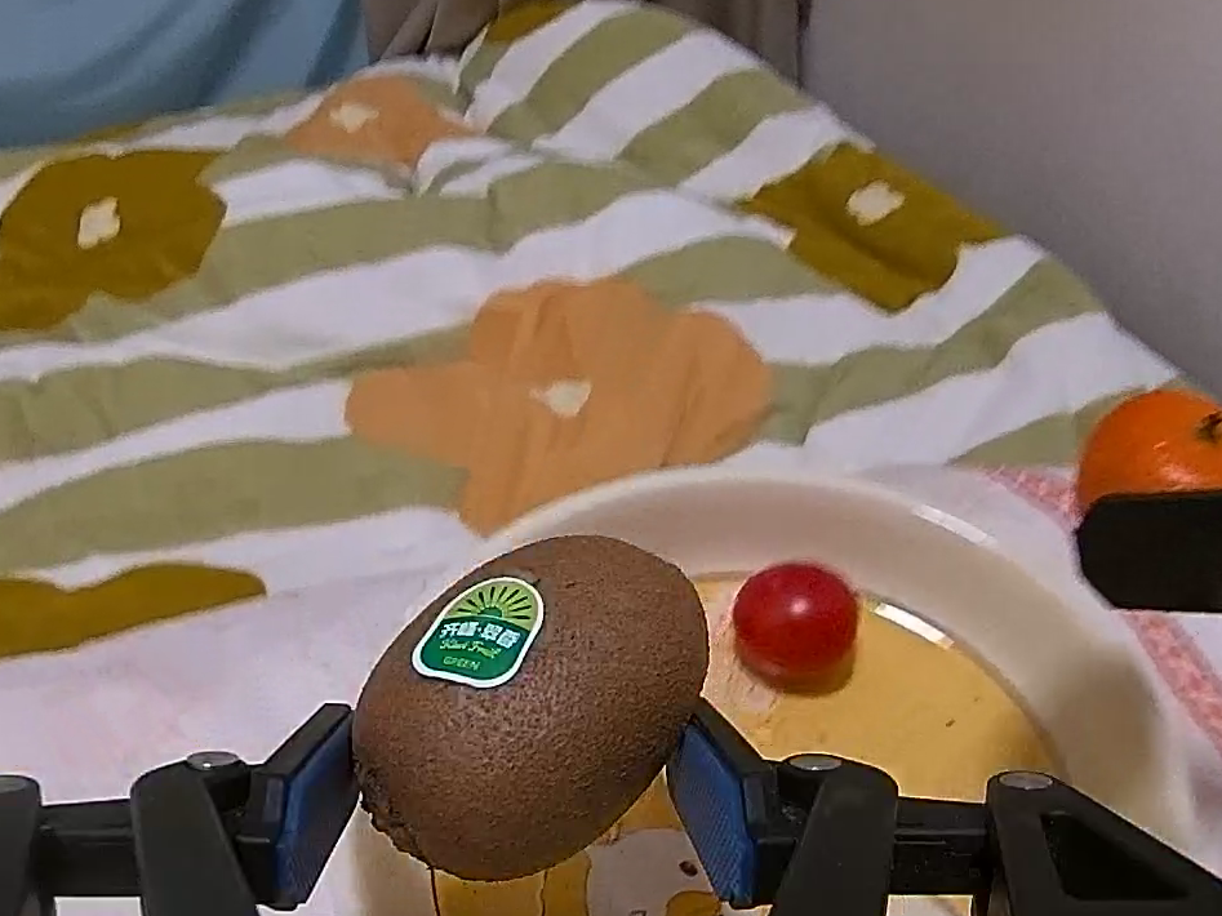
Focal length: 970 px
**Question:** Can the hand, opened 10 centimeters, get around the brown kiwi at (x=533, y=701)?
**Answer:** yep

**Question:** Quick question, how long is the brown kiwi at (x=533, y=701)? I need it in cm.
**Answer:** I'd put the brown kiwi at (x=533, y=701) at 6 centimeters.

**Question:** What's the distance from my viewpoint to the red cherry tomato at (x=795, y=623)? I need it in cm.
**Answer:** About 24 centimeters.

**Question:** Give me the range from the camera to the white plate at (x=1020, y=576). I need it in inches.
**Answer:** About 9 inches.

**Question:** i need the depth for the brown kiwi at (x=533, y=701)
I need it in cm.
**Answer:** I'd estimate 13 centimeters.

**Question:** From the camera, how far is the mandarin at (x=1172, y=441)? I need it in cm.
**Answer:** 13 centimeters, roughly.

